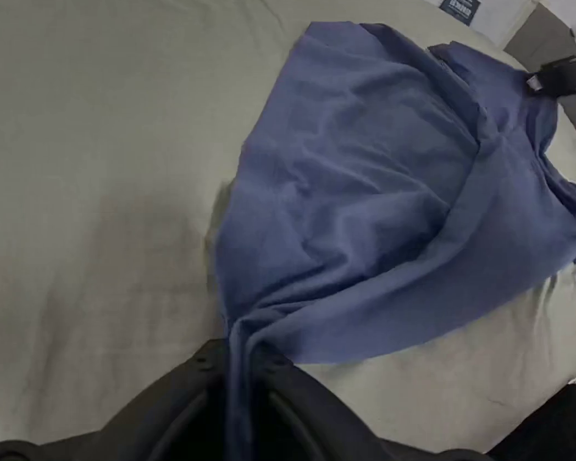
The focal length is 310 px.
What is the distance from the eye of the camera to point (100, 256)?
0.129 meters

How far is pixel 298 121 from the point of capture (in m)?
0.216

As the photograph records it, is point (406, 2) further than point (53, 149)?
Yes

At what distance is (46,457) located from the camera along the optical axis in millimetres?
43

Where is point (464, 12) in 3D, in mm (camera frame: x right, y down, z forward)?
(766, -864, 953)

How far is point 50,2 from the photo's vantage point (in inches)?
7.10

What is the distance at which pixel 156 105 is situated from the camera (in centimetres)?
17.4

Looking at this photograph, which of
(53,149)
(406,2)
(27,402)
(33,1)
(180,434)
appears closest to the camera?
(180,434)

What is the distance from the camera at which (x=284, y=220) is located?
178 millimetres

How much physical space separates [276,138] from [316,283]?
97 millimetres

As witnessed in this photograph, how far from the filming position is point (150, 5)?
222 mm

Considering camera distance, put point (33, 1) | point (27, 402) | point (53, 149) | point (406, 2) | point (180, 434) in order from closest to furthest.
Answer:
point (180, 434) < point (27, 402) < point (53, 149) < point (33, 1) < point (406, 2)

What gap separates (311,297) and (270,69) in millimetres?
180

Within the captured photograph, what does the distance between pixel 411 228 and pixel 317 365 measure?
0.381ft

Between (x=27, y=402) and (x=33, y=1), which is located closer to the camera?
(x=27, y=402)

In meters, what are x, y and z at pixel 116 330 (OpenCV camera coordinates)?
(-0.075, 0.046, 0.121)

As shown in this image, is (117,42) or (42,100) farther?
(117,42)

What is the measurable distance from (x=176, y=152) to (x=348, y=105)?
0.149m

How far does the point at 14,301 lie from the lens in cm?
10.2

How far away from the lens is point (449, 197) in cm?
25.2

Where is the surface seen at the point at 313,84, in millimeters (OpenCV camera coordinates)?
(23, -119, 238)

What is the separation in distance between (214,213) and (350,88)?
0.169 metres

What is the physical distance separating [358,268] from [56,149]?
190 mm
